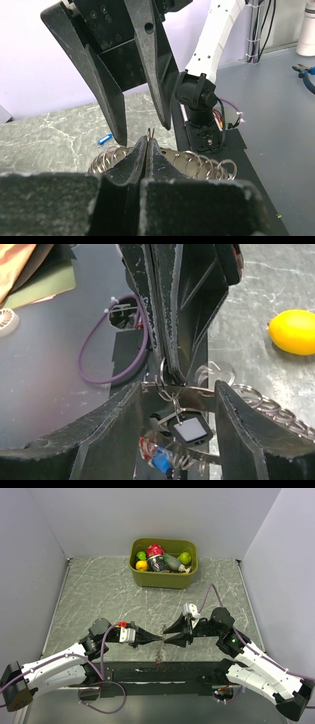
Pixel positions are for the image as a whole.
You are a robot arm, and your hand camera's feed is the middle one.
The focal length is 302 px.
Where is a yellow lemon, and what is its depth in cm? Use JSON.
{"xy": [299, 331], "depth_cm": 43.4}
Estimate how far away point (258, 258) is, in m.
0.624
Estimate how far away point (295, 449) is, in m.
0.068
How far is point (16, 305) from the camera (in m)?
0.645
